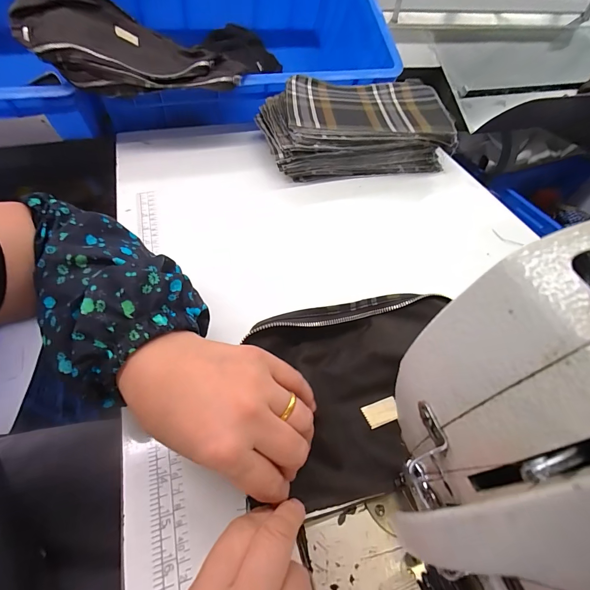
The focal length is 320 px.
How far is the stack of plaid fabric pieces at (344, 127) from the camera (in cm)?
51.8
